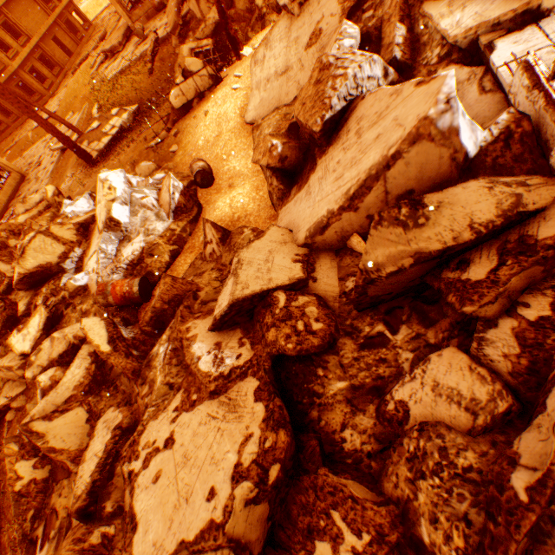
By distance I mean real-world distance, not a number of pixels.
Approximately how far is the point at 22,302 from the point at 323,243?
800cm

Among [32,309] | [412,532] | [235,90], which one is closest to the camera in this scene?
[412,532]

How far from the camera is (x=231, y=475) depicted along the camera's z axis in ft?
7.68

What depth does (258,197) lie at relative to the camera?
6562 mm

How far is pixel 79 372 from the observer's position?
4.80m

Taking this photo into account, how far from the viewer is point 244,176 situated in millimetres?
7199

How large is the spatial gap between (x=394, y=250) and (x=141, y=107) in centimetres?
1760

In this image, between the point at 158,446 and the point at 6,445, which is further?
the point at 6,445

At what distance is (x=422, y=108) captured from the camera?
262cm

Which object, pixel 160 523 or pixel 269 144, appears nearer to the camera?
pixel 160 523

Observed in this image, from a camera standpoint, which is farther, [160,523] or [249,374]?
[249,374]

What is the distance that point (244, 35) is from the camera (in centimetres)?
1177

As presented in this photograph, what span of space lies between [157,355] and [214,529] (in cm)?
273

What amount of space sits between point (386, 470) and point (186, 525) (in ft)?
5.70

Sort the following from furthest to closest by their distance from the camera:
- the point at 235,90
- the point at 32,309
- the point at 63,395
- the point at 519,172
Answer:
1. the point at 235,90
2. the point at 32,309
3. the point at 63,395
4. the point at 519,172

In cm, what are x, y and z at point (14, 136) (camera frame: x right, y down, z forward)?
(-2933, -1570, 3092)

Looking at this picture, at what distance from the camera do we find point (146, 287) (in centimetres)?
584

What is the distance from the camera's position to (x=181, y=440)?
2.92 m

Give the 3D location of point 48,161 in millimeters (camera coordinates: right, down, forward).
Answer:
(-16299, -8226, 19719)

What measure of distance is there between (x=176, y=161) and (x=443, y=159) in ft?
28.7

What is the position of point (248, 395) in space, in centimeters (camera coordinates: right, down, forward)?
(-31, 125, 294)

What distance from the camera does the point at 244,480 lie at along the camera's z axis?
229 cm

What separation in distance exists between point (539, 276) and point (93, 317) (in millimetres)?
5926
